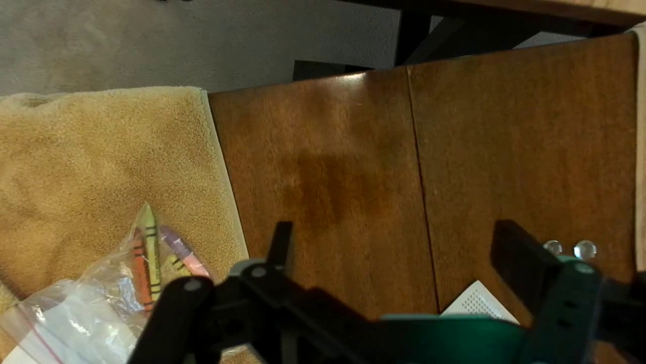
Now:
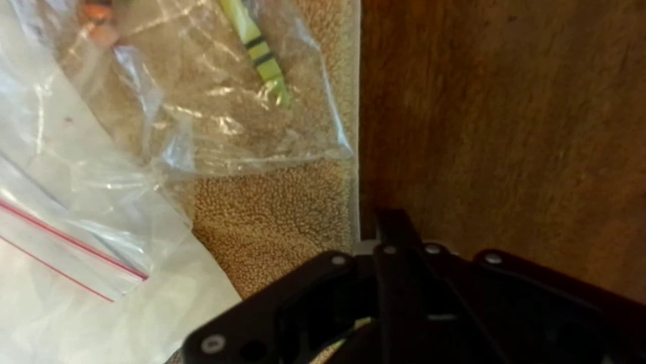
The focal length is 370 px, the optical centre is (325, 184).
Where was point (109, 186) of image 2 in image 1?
out of view
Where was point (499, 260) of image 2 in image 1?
on the gripper
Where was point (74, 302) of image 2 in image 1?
out of view
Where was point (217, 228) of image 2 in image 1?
out of view
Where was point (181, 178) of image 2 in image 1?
out of view
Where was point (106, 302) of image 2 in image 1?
out of view
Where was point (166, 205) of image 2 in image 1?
out of view
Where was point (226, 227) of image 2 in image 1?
out of view
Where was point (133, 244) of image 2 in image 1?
out of view
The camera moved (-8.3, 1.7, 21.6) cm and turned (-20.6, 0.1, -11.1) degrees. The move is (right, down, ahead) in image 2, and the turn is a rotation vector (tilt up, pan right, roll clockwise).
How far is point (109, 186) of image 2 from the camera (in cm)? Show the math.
Same point in image 1: out of view, so can't triangulate
Estimated depth: about 14.4 cm
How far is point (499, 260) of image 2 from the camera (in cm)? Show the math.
Same point in image 1: it moves with the camera, so can't triangulate
Estimated depth: about 11.8 cm
